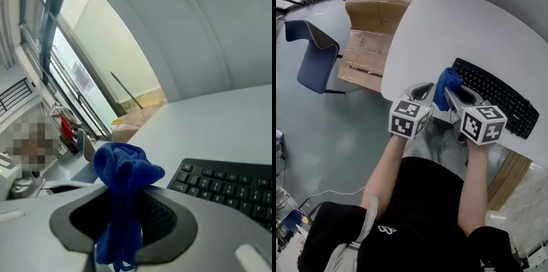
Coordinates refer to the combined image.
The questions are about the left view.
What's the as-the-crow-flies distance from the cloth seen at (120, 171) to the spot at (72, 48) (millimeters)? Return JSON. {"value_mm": 1817}
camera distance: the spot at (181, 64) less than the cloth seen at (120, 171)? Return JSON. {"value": false}
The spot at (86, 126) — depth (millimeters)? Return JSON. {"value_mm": 2726}
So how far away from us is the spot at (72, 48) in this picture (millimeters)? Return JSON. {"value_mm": 1061}
